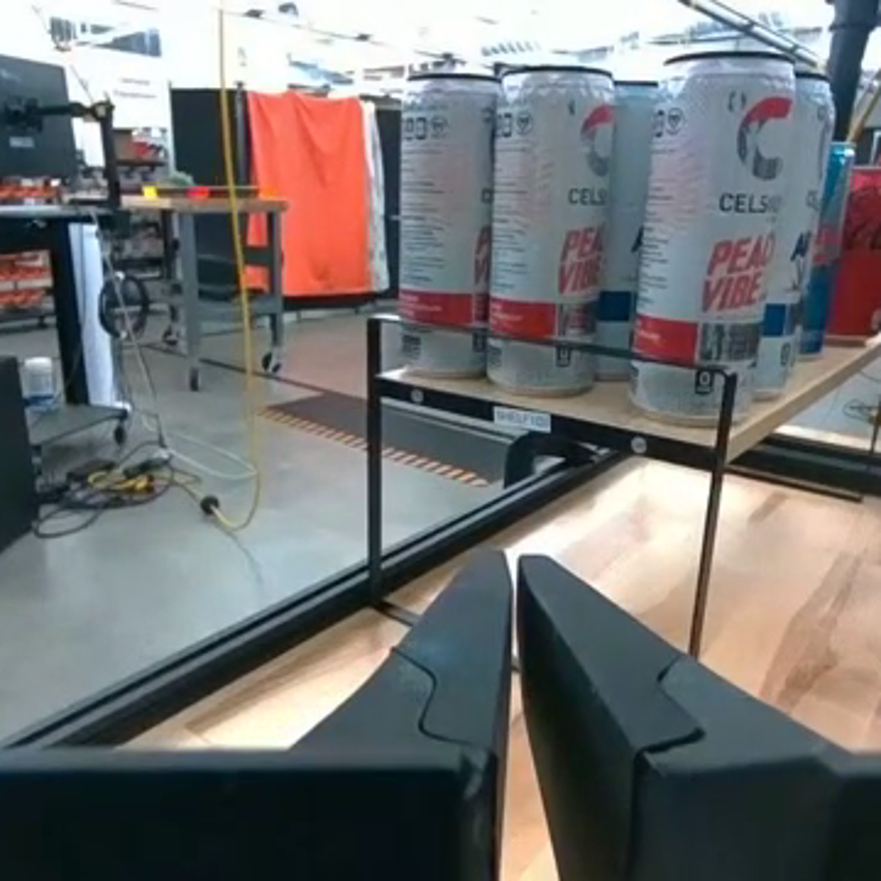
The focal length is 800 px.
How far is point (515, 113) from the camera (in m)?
0.370
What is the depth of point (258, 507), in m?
2.720
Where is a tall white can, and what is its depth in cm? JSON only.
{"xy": [811, 101], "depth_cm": 36.2}
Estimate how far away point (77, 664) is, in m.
1.839
